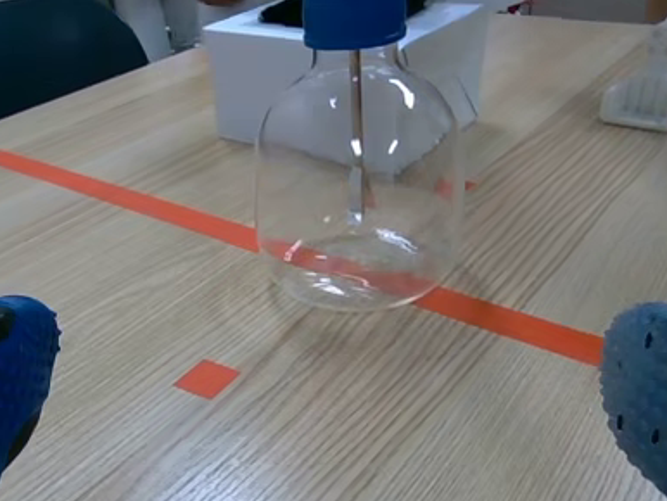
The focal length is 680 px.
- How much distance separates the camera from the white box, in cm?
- The scene depth at the white box is 45.4 cm.
